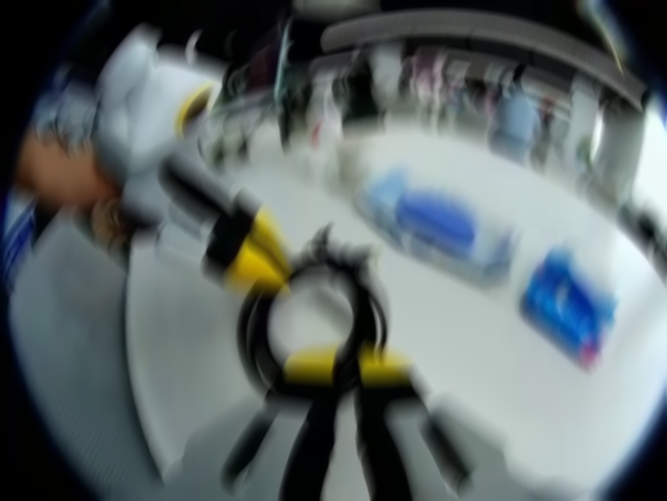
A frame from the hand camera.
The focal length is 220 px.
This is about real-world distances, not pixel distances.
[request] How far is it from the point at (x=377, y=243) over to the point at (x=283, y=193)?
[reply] ~189 mm.
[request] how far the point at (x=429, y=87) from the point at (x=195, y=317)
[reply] ~3760 mm.
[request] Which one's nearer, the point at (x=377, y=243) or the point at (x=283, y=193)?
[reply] The point at (x=377, y=243).
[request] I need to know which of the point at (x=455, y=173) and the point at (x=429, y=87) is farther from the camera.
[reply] The point at (x=429, y=87).
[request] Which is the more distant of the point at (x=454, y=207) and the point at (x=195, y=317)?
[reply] The point at (x=454, y=207).
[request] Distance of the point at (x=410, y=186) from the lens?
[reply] ~313 mm.
